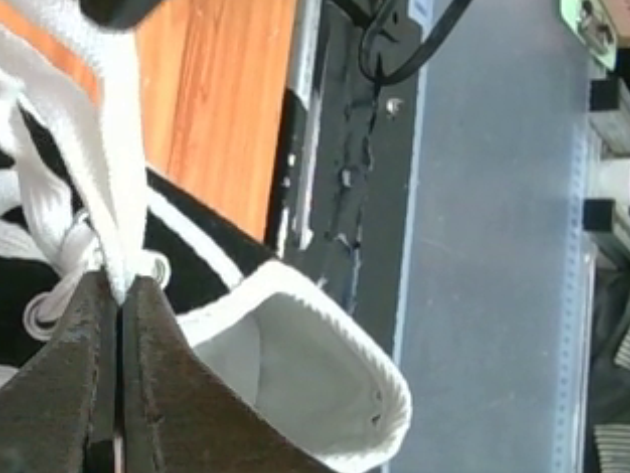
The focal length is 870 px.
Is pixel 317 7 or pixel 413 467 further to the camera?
pixel 413 467

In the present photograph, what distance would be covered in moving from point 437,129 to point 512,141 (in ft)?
0.467

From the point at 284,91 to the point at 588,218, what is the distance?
1.738ft

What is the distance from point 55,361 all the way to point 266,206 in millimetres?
248

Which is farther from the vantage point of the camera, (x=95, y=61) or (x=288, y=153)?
(x=288, y=153)

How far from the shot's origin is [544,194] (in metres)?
0.710

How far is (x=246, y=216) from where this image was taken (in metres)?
0.333

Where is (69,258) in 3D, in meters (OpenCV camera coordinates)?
(-0.044, 0.004, 0.152)

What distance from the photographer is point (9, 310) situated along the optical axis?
15.2 cm

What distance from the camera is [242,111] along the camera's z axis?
1.078ft

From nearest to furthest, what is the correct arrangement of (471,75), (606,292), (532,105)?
(471,75), (532,105), (606,292)

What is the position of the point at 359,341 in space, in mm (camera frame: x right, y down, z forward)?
(10, 26, 229)

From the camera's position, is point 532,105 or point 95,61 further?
point 532,105

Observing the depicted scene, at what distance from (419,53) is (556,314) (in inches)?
14.66

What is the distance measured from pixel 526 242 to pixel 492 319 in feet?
0.298

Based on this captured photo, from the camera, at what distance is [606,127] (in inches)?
34.17

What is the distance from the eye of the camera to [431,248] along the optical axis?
0.498m

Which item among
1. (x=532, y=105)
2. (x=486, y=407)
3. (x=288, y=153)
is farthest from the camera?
(x=532, y=105)

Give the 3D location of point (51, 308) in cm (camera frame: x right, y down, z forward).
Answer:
(-4.7, 1.3, 15.2)

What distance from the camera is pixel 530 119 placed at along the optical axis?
0.668 meters

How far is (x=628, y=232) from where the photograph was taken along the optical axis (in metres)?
0.896

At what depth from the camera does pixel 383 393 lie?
0.775ft

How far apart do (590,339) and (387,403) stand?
71.6 cm
